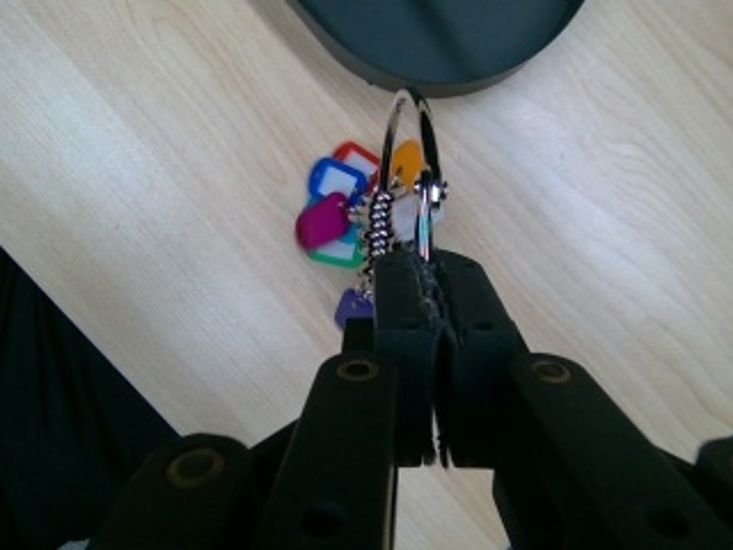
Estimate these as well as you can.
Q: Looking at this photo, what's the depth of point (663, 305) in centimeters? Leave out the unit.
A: 27.5
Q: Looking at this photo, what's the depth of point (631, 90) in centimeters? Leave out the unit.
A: 26.1
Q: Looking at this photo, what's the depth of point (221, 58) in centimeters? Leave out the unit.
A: 25.5
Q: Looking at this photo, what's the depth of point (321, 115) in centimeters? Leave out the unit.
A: 25.9
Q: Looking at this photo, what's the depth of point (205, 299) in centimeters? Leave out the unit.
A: 26.8
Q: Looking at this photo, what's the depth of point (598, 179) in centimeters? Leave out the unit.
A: 26.6
